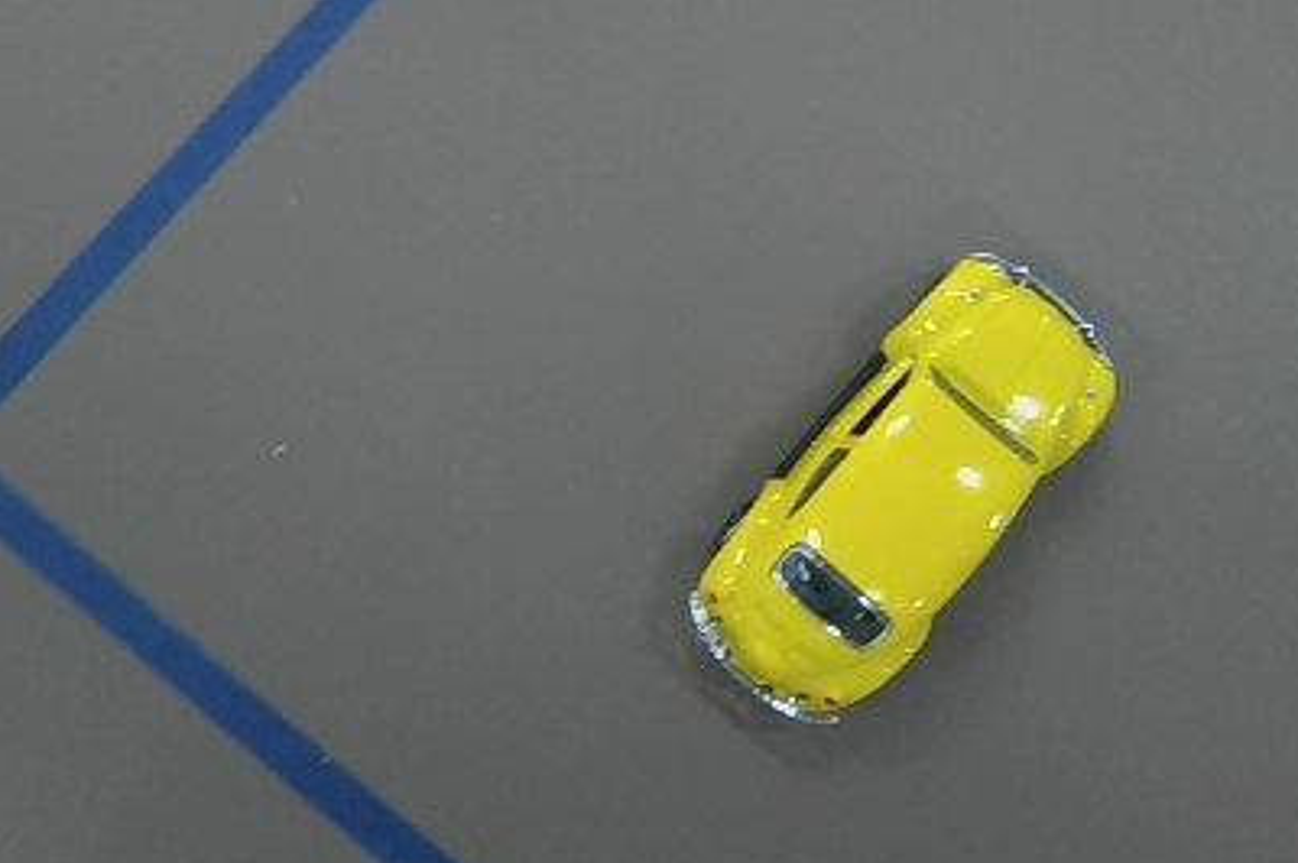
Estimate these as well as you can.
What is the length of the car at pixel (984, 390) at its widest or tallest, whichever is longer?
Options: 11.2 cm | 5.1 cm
11.2 cm
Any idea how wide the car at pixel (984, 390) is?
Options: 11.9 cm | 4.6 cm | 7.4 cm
4.6 cm
